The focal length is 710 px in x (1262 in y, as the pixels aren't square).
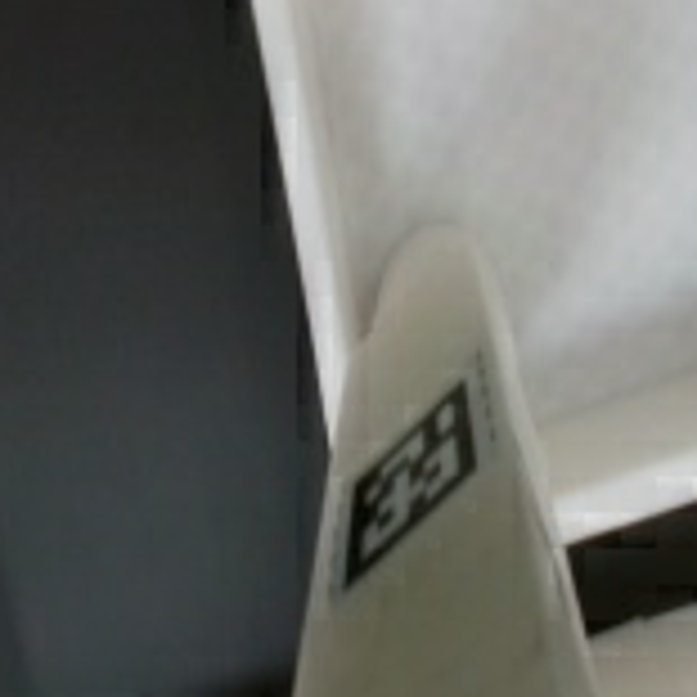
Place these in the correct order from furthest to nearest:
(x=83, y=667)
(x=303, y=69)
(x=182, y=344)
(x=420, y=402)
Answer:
(x=83, y=667) > (x=182, y=344) > (x=303, y=69) > (x=420, y=402)

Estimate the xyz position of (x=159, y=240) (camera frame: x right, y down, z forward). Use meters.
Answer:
(-0.047, -0.015, 0.182)

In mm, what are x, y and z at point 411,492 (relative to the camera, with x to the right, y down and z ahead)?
(9, 12, 100)

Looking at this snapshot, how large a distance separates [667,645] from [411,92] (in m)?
0.105

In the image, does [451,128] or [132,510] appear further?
[132,510]

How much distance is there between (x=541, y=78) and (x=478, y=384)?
0.243ft

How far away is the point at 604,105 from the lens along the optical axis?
0.539ft

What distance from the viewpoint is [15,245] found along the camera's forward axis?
0.186m

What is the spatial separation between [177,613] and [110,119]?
7.7 cm

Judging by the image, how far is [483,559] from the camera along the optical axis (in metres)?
0.079

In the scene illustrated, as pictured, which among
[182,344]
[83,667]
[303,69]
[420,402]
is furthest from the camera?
[83,667]

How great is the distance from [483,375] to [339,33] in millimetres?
77

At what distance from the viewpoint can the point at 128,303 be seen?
0.186m

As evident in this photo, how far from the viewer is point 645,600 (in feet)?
0.614

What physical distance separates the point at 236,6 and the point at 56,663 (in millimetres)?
116

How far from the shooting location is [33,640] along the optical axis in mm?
207

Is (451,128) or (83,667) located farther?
(83,667)

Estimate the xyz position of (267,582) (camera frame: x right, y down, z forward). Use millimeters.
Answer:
(-22, 36, 197)

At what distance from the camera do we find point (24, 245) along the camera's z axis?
18.6 centimetres

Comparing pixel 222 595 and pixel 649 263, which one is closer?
pixel 649 263

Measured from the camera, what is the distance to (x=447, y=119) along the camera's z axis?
168mm

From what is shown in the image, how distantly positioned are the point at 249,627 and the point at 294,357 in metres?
0.047

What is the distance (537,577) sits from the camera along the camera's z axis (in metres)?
0.072
